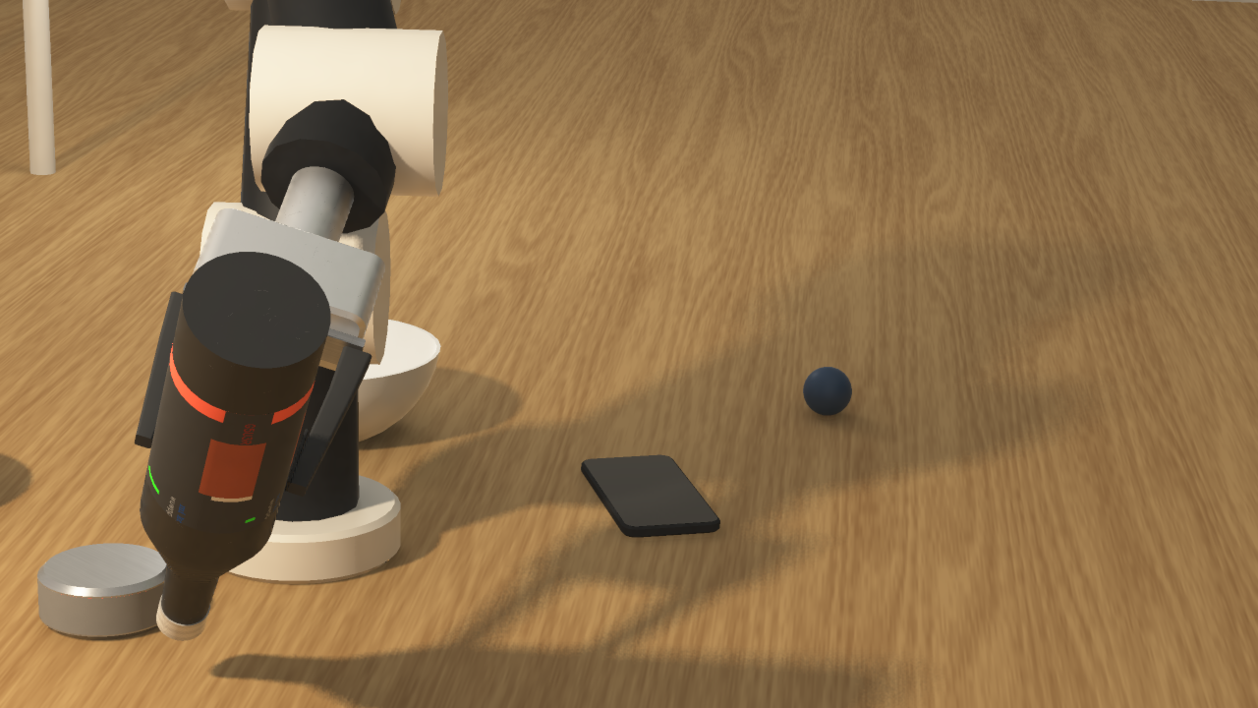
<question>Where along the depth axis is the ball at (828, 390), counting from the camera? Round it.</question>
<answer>7 feet</answer>
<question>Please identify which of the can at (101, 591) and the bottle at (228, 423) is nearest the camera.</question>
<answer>The bottle</answer>
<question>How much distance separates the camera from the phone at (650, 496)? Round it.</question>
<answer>6 feet</answer>
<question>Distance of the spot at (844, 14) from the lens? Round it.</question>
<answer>13 feet</answer>
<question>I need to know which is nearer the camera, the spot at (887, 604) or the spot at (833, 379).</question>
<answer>The spot at (887, 604)</answer>
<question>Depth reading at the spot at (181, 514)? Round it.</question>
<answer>4 feet</answer>
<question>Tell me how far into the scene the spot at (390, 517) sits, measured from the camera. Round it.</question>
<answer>6 feet</answer>
